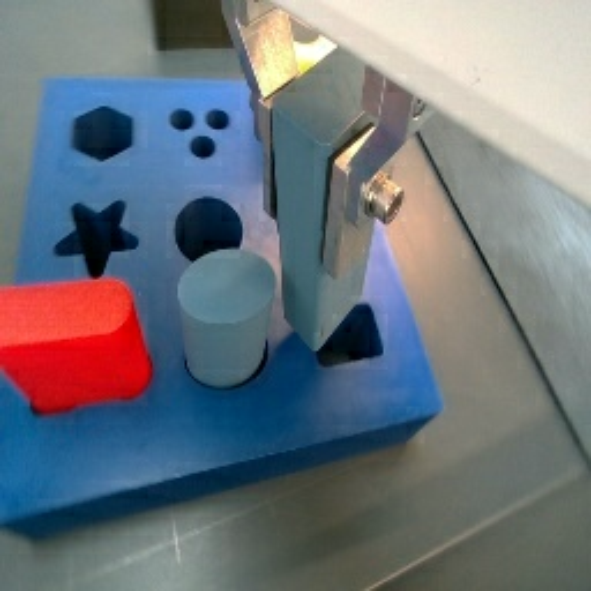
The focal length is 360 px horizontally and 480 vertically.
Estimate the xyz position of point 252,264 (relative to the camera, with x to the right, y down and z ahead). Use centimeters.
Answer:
(-1.6, -1.2, 16.5)

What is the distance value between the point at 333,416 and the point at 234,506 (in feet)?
0.243

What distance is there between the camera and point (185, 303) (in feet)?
0.497

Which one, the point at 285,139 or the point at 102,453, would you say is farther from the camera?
the point at 102,453

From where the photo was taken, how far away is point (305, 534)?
214mm

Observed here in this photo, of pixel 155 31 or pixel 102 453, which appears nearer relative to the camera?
pixel 102 453

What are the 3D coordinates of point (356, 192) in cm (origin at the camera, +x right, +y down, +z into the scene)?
(2.3, -2.6, 12.1)

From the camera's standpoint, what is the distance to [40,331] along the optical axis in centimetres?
13.5

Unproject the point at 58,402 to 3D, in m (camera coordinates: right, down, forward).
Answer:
(-0.107, 0.037, 0.167)

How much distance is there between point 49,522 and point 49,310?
8.5 centimetres

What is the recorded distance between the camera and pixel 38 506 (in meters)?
0.156

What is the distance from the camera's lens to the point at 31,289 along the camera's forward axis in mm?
140

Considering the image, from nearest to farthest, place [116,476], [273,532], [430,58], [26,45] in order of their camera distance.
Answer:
[430,58] → [116,476] → [273,532] → [26,45]

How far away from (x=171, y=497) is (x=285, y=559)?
70 millimetres

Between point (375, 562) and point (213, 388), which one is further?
point (375, 562)

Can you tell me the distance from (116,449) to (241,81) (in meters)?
0.232

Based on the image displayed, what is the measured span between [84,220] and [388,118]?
20.6 cm

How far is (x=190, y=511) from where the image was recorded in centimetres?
20.8

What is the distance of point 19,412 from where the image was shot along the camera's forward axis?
0.555 ft

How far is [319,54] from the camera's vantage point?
0.248 m

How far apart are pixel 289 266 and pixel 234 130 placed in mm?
138

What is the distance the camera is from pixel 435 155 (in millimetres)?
377

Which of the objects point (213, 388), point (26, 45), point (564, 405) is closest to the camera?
point (213, 388)
